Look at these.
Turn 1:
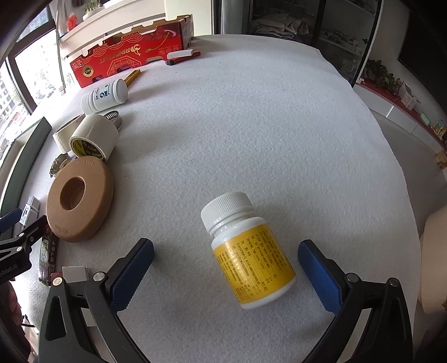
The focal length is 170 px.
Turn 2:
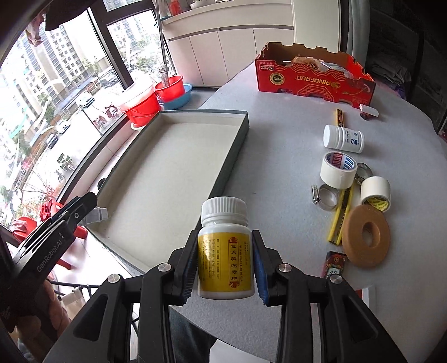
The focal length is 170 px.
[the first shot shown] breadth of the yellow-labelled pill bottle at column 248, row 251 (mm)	32
